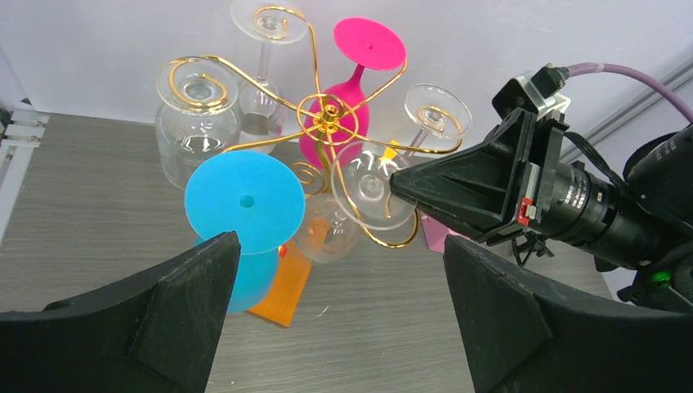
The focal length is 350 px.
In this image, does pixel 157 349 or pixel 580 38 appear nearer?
pixel 157 349

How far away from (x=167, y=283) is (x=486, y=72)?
0.680m

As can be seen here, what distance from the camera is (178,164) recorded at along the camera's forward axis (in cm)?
29.9

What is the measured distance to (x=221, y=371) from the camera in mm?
464

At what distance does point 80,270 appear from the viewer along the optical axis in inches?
18.40

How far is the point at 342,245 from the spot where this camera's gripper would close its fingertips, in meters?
0.190

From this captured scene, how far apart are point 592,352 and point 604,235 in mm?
246

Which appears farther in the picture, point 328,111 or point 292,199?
point 328,111

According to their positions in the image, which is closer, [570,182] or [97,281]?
[570,182]

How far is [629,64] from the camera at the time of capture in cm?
67.7

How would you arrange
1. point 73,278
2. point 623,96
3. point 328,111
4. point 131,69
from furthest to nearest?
point 623,96 → point 131,69 → point 73,278 → point 328,111

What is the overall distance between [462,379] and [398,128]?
0.482m

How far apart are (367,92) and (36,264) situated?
554mm

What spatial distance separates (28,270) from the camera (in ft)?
1.471

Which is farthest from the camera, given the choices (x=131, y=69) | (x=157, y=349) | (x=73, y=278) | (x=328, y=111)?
(x=131, y=69)

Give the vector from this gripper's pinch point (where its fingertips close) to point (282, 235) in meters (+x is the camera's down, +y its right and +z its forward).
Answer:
(0.006, -0.037, 0.073)

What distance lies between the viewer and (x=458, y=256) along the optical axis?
5.06 inches

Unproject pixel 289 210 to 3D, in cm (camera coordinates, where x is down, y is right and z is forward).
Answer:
(0.9, -3.7, 23.3)

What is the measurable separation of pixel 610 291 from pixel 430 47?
2.247 feet

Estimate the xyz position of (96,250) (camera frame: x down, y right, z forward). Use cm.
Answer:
(7.5, -34.8, 48.5)

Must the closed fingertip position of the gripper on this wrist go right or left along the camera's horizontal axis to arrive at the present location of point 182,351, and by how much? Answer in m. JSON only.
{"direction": "left", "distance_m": 0.043}

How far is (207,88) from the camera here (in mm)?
264

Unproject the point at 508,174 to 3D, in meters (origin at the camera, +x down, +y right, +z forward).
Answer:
(-0.016, 0.118, 0.256)

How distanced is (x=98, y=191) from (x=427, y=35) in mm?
563

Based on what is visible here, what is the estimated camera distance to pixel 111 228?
1.665 feet

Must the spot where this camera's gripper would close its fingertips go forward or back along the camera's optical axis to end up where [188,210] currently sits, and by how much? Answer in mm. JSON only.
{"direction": "forward", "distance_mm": 61}

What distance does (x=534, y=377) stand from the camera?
7.9 centimetres
